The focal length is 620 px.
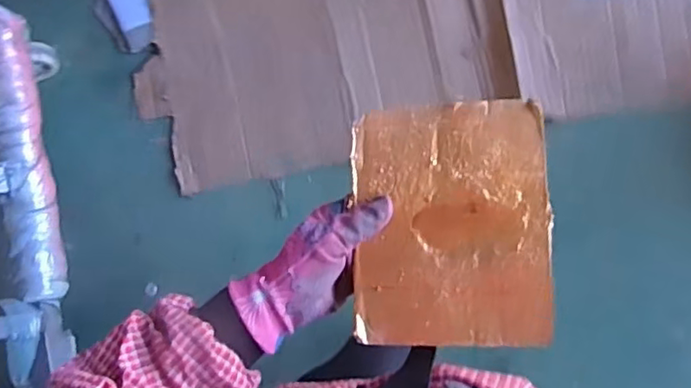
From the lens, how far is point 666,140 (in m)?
1.244

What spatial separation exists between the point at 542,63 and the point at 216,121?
721 mm

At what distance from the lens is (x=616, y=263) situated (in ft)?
4.162

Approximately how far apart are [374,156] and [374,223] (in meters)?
0.050

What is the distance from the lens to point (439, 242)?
1.434 feet

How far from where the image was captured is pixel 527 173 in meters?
0.433

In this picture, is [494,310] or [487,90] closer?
[494,310]

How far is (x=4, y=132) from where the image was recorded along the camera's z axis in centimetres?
118.5

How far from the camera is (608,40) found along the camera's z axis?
1297 millimetres

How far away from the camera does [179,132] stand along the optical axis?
1407 millimetres

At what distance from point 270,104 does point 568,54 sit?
25.44 inches

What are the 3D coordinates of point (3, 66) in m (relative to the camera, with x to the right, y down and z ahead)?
(-0.671, -0.251, 1.211)

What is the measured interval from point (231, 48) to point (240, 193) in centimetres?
33.1

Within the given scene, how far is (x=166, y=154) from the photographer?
1395 millimetres

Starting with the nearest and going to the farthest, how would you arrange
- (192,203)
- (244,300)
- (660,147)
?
(244,300) → (660,147) → (192,203)

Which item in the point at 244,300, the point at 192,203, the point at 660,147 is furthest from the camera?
the point at 192,203

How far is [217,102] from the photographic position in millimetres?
1399

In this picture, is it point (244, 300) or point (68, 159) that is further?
point (68, 159)

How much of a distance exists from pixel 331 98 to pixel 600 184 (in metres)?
0.595

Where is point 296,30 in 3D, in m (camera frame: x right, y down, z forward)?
(-0.110, -0.366, 1.383)

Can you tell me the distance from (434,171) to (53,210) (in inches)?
39.29

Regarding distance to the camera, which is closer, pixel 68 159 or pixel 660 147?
pixel 660 147

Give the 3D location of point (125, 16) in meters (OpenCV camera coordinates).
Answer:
(-0.511, -0.413, 1.430)
